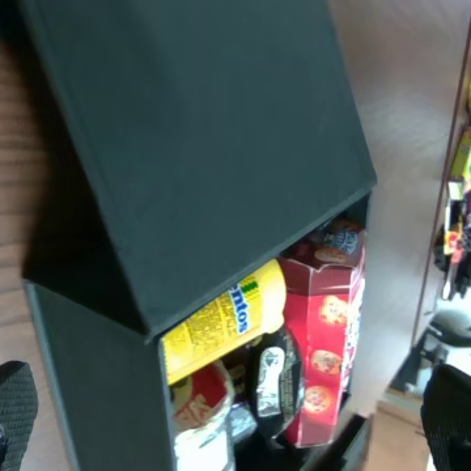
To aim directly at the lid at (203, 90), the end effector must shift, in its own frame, up.
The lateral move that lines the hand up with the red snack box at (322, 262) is 6 centimetres right.
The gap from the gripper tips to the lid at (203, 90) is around 11 centimetres.
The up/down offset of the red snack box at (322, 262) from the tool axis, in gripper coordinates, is 5 centimetres down.
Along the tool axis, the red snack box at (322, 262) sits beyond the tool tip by 14 centimetres.
